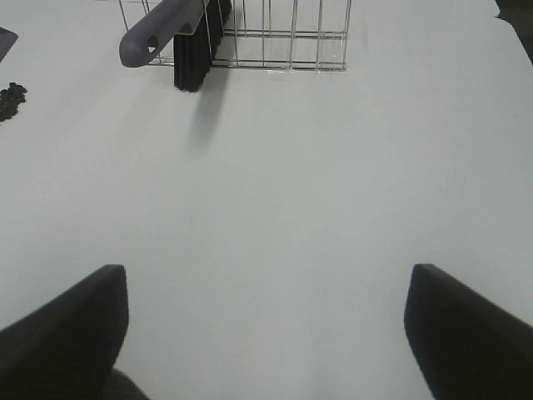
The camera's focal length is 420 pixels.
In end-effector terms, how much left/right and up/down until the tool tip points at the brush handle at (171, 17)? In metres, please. Left 0.090m / up 0.080m.
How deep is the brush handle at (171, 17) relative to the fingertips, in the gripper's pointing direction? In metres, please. Around 0.362m.
